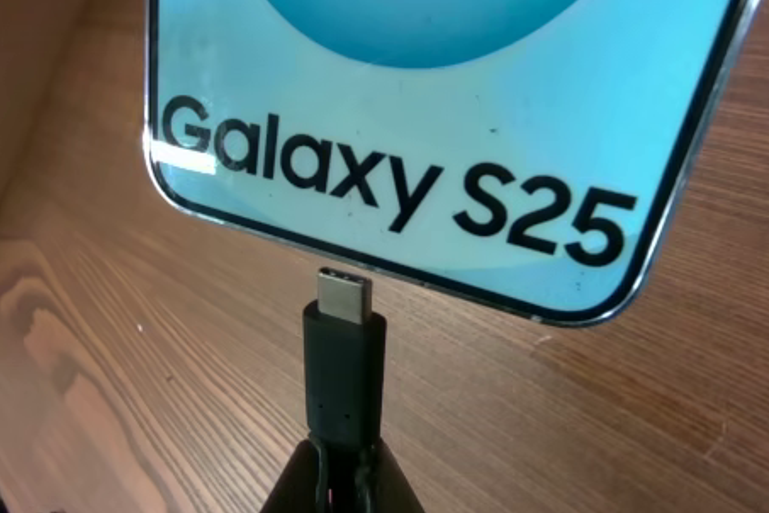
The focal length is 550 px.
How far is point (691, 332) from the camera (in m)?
0.256
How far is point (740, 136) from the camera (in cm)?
26.1
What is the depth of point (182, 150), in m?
0.072
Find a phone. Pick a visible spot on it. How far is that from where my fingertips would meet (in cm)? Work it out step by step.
Where the fingertips would meet: pixel (343, 465), depth ≈ 9.5 cm
Phone: pixel (430, 118), depth ≈ 6.1 cm
Ahead = object depth - fingertip depth = 6.1 - 9.5 = -3.4 cm
Right of the fingertips ≈ 1.0 cm
Down from the fingertips ≈ -5.1 cm
Straight-line distance = √(ahead² + right² + down²) = √((-3.4)² + 1.0² + (-5.1)²) = 6.2 cm
